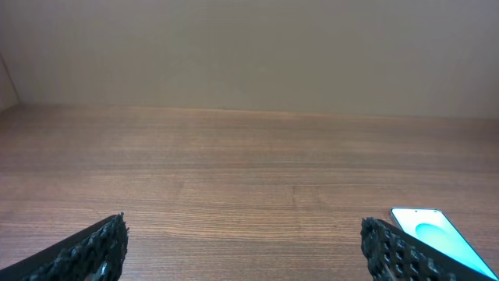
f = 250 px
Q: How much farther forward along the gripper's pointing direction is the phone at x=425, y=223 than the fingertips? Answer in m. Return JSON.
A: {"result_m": 0.172}
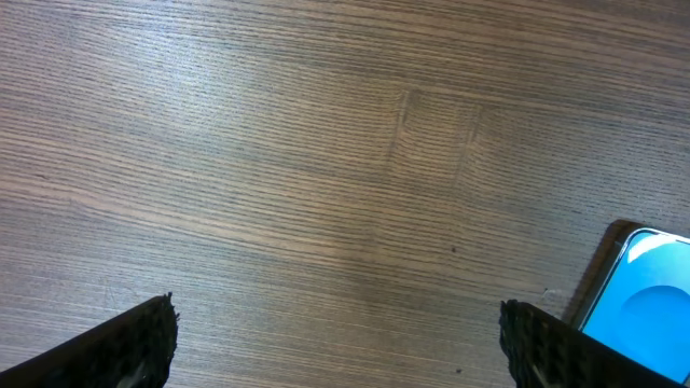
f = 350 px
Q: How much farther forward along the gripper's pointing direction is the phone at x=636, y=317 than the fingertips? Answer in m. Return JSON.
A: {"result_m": 0.071}
